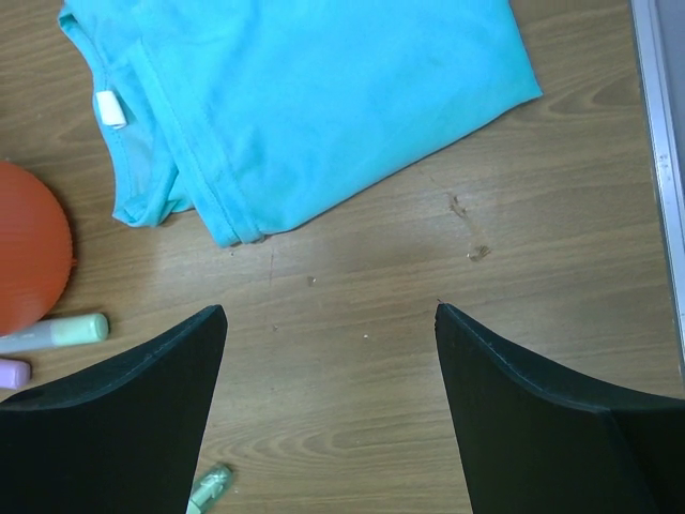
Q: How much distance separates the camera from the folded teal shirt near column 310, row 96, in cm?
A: Maybe 29.7 centimetres.
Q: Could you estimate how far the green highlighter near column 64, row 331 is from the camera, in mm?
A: Estimated at 341 millimetres.
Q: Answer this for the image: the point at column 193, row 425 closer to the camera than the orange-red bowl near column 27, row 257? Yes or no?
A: yes
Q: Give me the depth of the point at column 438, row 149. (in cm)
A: 29.4 centimetres or so.
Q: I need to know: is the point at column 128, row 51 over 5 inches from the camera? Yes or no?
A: yes
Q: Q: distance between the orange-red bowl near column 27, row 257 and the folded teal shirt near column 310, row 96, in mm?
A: Roughly 230 millimetres in a straight line.
